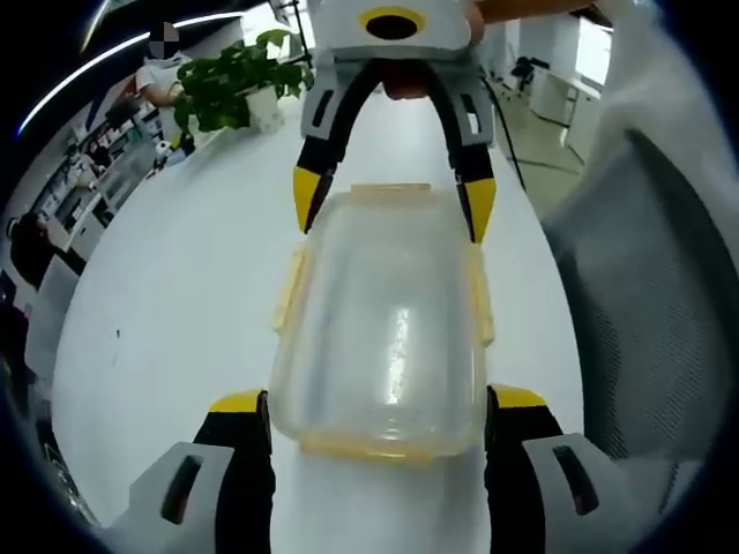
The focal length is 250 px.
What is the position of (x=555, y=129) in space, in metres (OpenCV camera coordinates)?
(2.330, -1.919, 2.080)

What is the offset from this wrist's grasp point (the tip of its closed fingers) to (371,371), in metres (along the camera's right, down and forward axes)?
(-0.001, 0.020, 0.054)

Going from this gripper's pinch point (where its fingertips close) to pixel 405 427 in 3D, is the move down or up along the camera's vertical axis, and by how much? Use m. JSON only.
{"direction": "down", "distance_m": 0.056}

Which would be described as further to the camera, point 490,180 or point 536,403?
point 490,180

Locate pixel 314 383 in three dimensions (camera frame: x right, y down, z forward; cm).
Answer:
(-4.5, 7.8, 16.6)

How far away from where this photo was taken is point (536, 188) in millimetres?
1460

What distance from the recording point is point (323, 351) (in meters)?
0.177

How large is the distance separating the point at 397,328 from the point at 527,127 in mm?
3130

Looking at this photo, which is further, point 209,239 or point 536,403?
point 209,239

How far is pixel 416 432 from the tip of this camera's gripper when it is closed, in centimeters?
7.0

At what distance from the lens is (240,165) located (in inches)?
15.70

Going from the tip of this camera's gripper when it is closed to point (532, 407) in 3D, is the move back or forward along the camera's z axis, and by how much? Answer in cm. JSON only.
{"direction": "back", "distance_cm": 4.0}

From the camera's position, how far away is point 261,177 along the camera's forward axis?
1.164 ft

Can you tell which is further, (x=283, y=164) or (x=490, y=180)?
(x=283, y=164)

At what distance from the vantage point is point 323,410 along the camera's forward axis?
0.517ft

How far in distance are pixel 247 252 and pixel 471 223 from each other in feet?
0.791

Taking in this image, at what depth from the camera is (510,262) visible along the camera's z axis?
0.719 feet

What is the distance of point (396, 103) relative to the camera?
0.492 metres

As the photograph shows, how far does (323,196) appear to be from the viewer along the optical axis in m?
0.166

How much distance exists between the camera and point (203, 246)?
28.1cm

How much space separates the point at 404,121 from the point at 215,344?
487mm

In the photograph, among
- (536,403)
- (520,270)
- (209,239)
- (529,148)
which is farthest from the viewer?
(529,148)

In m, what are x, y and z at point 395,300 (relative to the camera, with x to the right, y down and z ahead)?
(0.017, 0.019, 0.211)

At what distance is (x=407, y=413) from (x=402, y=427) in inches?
0.44

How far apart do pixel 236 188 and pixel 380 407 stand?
1.285 feet

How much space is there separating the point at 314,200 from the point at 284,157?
0.300m

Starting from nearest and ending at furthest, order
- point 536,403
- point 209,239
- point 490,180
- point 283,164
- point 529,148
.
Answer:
point 536,403, point 490,180, point 209,239, point 283,164, point 529,148
